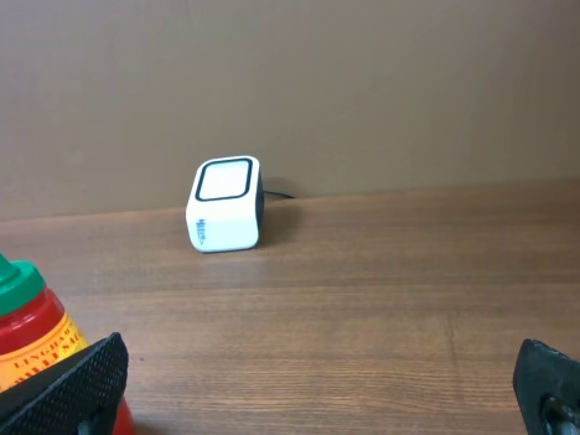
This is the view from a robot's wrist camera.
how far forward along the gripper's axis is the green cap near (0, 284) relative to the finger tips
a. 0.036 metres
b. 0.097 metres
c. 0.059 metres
b
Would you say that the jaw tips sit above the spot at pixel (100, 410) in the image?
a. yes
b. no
a
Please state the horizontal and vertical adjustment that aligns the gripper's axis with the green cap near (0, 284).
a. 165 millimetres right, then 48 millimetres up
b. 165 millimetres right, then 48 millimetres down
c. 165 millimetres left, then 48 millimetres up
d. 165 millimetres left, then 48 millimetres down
d
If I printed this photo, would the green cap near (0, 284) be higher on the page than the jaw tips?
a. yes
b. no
a
